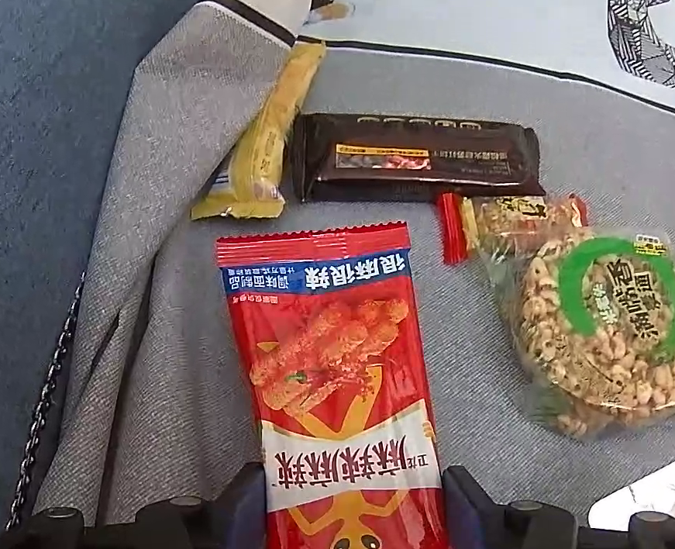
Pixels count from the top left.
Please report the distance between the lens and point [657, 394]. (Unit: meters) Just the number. 0.180
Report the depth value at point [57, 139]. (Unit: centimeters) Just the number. 15.1
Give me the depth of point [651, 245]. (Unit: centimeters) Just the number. 21.0
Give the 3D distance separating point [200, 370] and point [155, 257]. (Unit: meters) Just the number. 0.046
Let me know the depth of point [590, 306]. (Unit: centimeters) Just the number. 19.5
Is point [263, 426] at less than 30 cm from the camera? Yes.
